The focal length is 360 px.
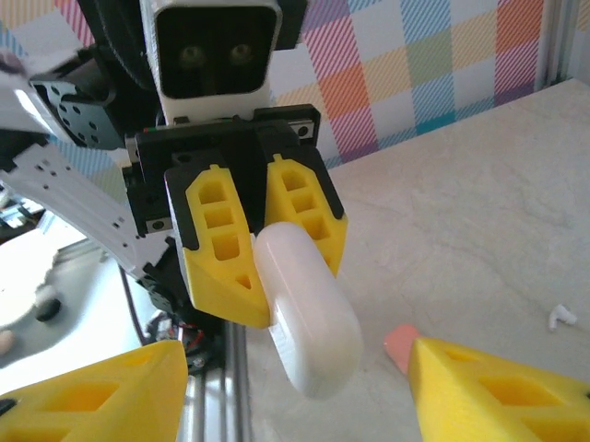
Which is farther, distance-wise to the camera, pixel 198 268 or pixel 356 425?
pixel 356 425

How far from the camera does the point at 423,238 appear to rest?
54.2 centimetres

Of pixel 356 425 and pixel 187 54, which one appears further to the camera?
pixel 356 425

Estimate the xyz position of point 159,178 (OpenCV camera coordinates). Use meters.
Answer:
(-0.059, -0.020, 0.162)

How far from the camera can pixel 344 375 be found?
0.11 m

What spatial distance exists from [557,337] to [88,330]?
2.320ft

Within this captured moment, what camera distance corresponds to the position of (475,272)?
0.47 metres

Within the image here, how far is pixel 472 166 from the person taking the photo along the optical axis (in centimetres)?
61.7

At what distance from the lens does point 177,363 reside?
0.287 feet

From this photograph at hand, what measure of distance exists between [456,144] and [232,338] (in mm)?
526

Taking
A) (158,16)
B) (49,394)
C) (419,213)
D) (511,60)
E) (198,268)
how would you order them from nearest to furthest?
(49,394), (158,16), (198,268), (419,213), (511,60)

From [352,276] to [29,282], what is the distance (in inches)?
28.28

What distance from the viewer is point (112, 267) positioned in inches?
29.84

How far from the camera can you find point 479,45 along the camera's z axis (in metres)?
0.69

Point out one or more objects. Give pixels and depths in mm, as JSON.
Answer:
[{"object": "small white earbud", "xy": [560, 317], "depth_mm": 394}, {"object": "pink case", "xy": [401, 343], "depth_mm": 423}]

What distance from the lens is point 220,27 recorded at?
0.386 ft

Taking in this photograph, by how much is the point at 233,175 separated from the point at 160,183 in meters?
0.03

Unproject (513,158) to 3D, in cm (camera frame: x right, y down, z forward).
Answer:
(37.1, -10.6, 59.6)
